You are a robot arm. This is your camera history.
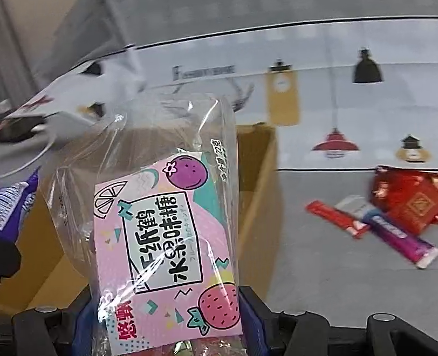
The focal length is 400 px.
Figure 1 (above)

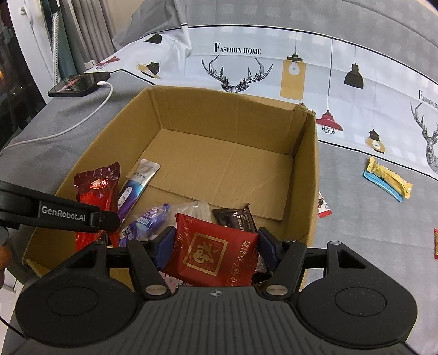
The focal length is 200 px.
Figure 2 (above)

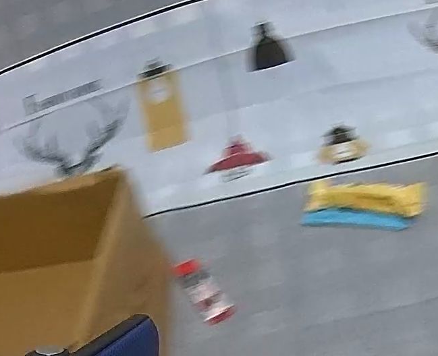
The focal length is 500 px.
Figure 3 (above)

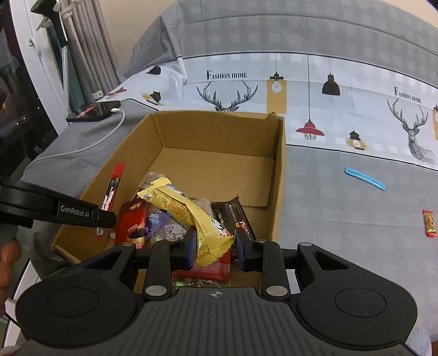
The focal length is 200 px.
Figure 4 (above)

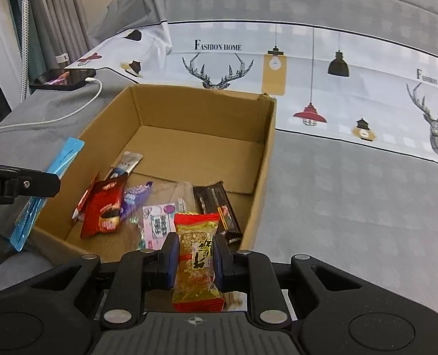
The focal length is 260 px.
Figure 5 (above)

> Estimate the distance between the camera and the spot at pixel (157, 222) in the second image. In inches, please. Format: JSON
{"estimate_in": 10.3}
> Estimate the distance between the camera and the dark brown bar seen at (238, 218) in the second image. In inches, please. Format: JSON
{"estimate_in": 10.3}
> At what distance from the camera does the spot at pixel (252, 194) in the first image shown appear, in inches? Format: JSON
{"estimate_in": 22.7}
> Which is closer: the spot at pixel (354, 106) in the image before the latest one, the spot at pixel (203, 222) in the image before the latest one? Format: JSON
{"estimate": "spot at pixel (203, 222) in the image before the latest one"}
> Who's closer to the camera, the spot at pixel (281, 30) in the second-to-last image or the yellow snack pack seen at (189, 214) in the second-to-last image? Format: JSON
{"estimate": "yellow snack pack seen at (189, 214) in the second-to-last image"}
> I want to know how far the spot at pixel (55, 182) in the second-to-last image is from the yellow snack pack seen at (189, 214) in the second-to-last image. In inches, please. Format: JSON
{"estimate_in": 11.5}
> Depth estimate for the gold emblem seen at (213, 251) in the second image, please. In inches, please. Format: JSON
{"estimate_in": 5.1}
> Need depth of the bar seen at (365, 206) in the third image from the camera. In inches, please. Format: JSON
{"estimate_in": 20.0}
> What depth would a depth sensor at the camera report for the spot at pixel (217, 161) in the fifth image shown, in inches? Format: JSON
{"estimate_in": 18.5}
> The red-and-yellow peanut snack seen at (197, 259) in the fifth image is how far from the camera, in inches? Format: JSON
{"estimate_in": 5.1}
